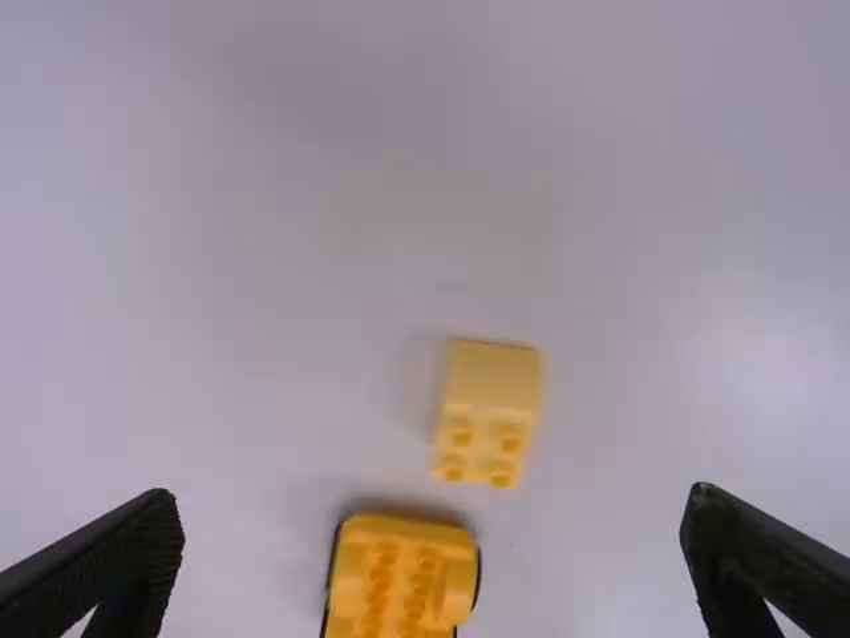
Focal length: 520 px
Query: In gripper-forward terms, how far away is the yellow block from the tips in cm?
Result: 6.8
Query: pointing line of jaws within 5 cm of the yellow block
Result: yes
